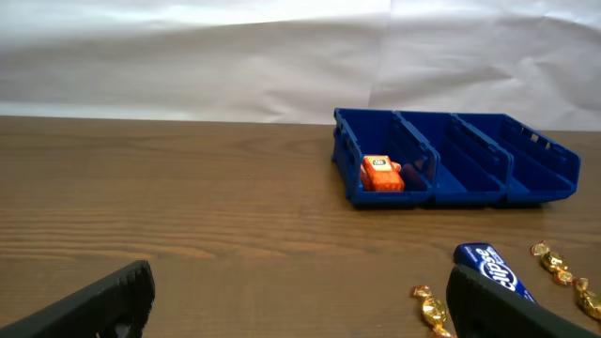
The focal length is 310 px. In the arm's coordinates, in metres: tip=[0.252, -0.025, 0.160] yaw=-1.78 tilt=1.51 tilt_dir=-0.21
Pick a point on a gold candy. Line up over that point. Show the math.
Gold candy: at (554, 263)
Going straight down, the gripper lands: below the image
Error right in the image ≈ 0.279 m
Error up in the image ≈ 0.182 m
Image right, in the arm's axes = (cos(yaw), sin(yaw)) = (cos(-1.78), sin(-1.78)) = (-0.208, -0.978)
Image up, in the arm's axes = (-sin(yaw), cos(yaw)) = (0.978, -0.208)
Move = error right · image right + error up · image up = 0.279 · (-0.208, -0.978) + 0.182 · (0.978, -0.208) = (0.120, -0.311) m
Target = tip + move = (0.252, -0.025) + (0.120, -0.311) = (0.372, -0.336) m
Length of the move = √(0.120² + (-0.311)²) = 0.333 m
Already lined up (within 0.02 m)? 0.333 ≥ 0.02, so no
